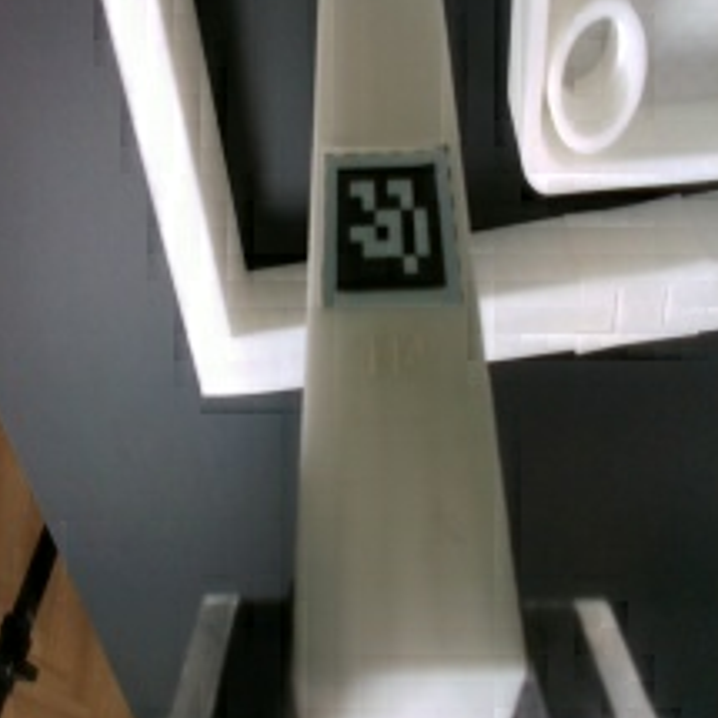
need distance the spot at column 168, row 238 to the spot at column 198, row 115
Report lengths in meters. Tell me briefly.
0.032 m
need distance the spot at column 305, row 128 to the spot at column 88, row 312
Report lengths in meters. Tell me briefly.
0.133 m
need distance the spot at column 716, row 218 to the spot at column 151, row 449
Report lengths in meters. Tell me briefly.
0.296 m
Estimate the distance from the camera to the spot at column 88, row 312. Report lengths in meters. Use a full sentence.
The camera is 0.278 m from the spot at column 88, row 312.
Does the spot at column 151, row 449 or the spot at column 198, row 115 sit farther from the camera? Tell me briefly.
My answer is the spot at column 151, row 449.
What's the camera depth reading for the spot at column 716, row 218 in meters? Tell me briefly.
0.223 m or so.
